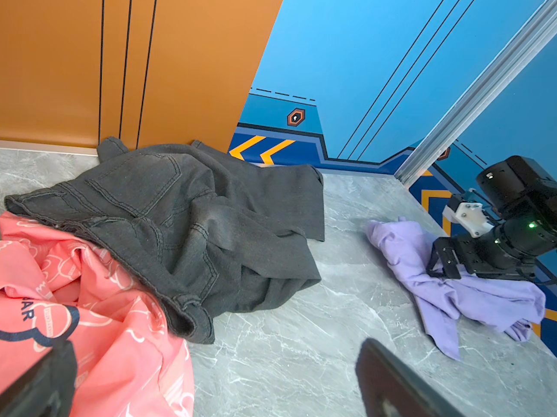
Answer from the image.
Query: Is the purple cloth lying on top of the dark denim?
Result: No, they're apart.
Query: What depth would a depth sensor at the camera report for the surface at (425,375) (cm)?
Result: 50.1
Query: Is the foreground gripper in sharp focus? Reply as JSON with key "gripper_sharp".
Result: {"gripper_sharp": false}
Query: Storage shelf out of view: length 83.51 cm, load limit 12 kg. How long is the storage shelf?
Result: The storage shelf is 83.51 cm long.
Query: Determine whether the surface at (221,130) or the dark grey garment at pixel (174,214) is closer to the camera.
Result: dark grey garment at pixel (174,214)
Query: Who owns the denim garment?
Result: The photo can't tell me who owns it.
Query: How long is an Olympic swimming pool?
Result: 50 metres
